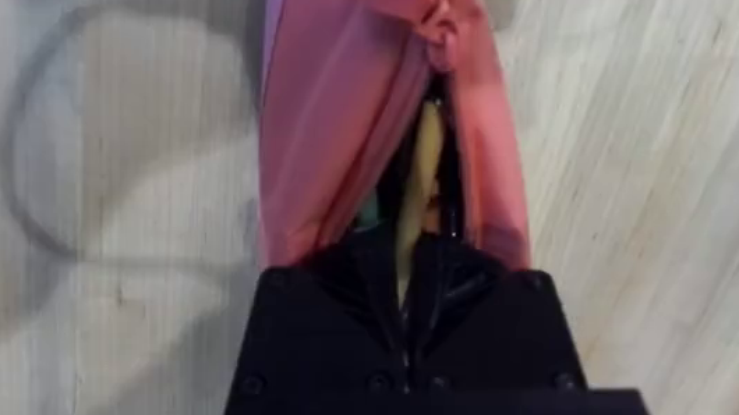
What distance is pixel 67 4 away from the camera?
0.204 m

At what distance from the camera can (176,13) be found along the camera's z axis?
210 millimetres

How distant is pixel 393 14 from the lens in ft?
0.530

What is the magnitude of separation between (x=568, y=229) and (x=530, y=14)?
0.119 m

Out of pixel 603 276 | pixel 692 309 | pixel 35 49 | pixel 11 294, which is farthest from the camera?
pixel 692 309

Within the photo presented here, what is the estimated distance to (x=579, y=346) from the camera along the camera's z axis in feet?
1.039

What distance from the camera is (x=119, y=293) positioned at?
0.259 metres

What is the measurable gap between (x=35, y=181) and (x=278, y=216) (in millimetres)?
124

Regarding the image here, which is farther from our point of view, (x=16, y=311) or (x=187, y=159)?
(x=16, y=311)

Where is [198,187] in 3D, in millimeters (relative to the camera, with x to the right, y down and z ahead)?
(-79, -9, 242)

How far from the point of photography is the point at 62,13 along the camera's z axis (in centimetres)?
20.5

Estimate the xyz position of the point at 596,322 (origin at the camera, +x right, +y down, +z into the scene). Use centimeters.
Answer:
(14.2, 7.2, 31.1)

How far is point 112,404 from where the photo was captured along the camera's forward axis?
0.940 feet

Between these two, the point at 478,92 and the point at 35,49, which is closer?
the point at 478,92

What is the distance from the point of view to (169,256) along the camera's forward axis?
0.835 ft

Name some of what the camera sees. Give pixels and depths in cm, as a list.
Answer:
- yellow pen (427, 155): 17.1 cm
- bag (336, 113): 17.1 cm

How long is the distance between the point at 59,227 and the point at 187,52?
10.1 centimetres

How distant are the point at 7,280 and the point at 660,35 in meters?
0.331
